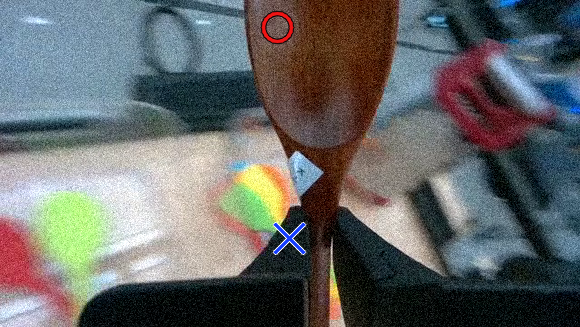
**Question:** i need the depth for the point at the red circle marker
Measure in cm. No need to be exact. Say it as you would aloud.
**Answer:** eight centimetres

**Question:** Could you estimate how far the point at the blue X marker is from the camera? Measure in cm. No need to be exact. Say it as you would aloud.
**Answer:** eight centimetres

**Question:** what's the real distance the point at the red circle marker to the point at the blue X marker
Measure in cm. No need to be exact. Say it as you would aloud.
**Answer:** six centimetres

